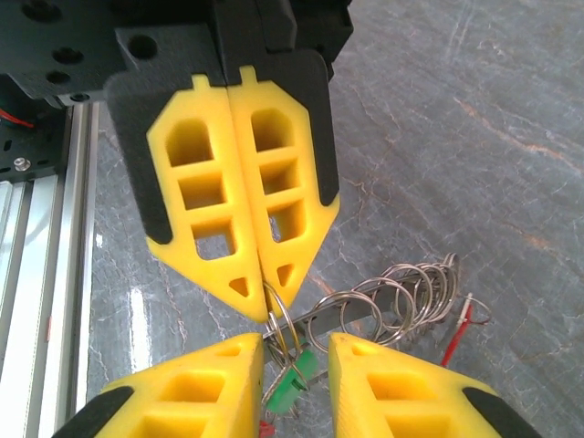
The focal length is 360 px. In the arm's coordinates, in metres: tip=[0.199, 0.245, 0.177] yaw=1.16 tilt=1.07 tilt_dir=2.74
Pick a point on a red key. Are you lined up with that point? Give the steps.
Red key: pixel (459, 334)
Going straight down, the gripper lands at: (298, 372)
Error right in the image ≈ 0.112 m
Error up in the image ≈ 0.050 m
Image right, in the arm's axes = (cos(yaw), sin(yaw)) = (cos(1.16), sin(1.16)) = (0.399, 0.917)
Image up, in the arm's axes = (-sin(yaw), cos(yaw)) = (-0.917, 0.399)
Move = error right * image right + error up * image up = 0.112 * (0.399, 0.917) + 0.050 * (-0.917, 0.399) = (-0.001, 0.123) m
New position = tip + move = (0.199, 0.245) + (-0.001, 0.123) = (0.198, 0.368) m
Length of the move = sqrt((-0.001)^2 + 0.123^2) = 0.123 m
Lined up (within 0.02 m)? 0.123 >= 0.02, so no
